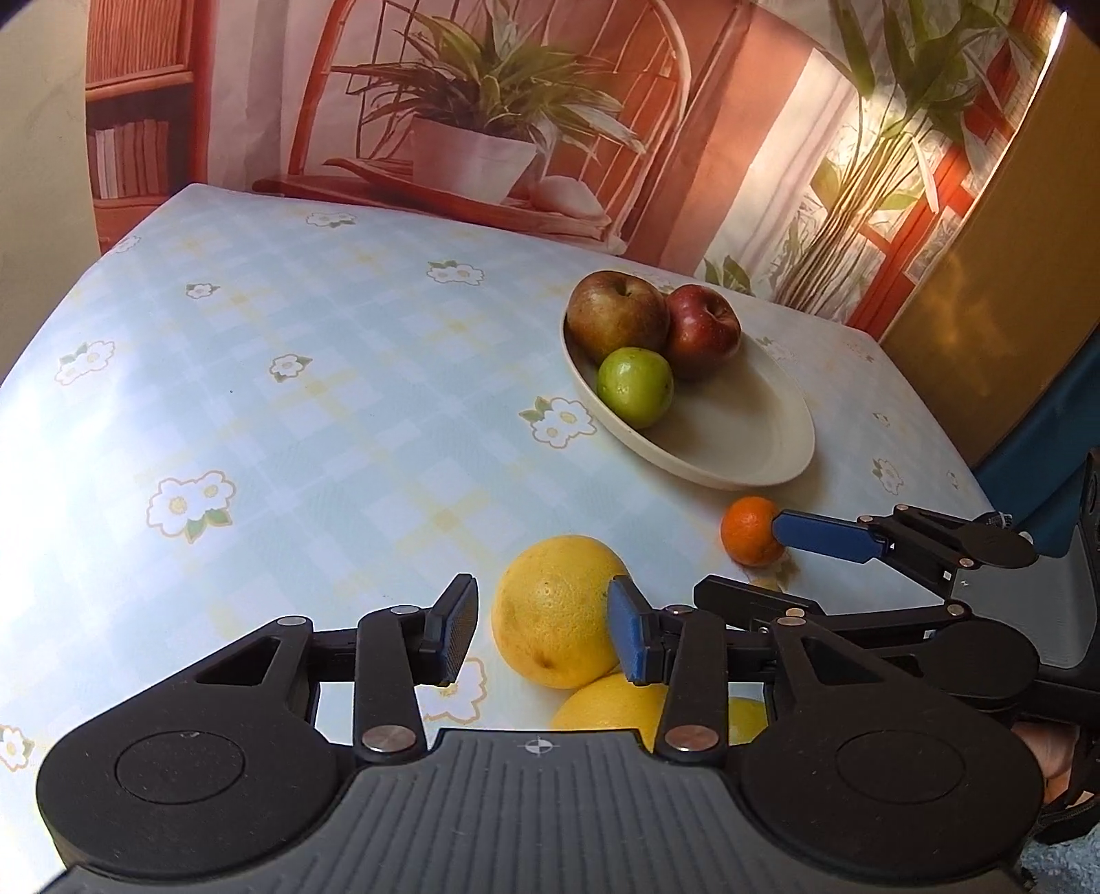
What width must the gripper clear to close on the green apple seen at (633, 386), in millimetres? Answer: I'd put it at 47 mm.
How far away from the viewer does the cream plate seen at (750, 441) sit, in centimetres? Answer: It's roughly 33.7 cm from the lens.
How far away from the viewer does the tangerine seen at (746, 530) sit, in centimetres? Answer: Roughly 25.4 cm from the viewpoint.
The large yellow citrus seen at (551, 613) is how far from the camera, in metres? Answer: Its depth is about 0.161 m.
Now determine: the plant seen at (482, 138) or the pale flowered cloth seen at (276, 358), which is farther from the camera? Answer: The plant, by depth.
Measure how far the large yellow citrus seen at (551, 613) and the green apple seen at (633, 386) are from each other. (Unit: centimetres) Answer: Straight line: 15.7 cm.
